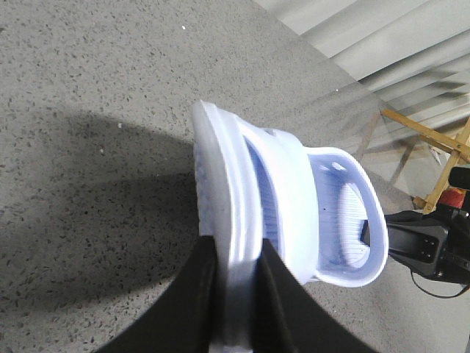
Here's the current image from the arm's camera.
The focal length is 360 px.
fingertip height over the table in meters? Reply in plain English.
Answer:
I'd estimate 0.110 m.
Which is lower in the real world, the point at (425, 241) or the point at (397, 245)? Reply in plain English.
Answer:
The point at (397, 245) is lower.
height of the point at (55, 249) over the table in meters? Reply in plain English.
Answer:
Its height is 0.000 m.
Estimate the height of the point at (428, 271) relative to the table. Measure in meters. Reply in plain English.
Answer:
It's 0.107 m up.
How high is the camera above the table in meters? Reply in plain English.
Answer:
It's 0.184 m up.
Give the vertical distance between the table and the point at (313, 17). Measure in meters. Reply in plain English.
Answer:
It's 0.036 m up.
